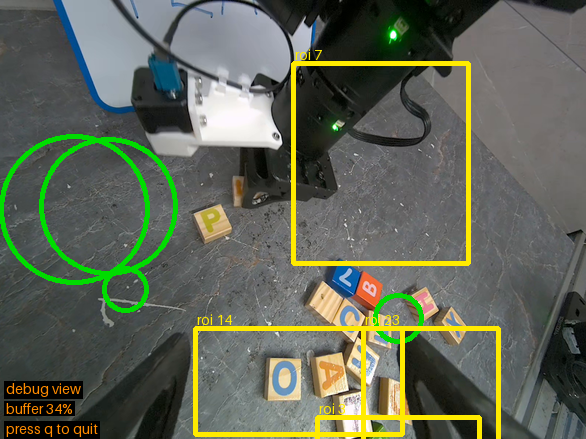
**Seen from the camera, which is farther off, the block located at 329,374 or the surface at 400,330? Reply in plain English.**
The surface at 400,330, it's more distant.

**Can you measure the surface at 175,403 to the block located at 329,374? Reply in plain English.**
~0.180 metres

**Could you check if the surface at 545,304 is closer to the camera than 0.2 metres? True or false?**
False

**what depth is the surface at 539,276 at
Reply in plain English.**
Its depth is about 0.431 metres.

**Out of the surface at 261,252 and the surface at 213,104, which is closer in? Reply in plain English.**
the surface at 213,104

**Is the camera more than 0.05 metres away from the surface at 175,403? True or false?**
True

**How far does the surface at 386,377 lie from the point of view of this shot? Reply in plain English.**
Its depth is about 0.267 metres.

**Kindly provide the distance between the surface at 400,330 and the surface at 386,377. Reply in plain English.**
~0.052 metres

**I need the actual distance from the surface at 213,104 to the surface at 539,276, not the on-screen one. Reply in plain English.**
0.579 metres or so.

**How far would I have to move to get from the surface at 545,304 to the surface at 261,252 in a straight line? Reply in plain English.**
Estimated: 0.474 metres.

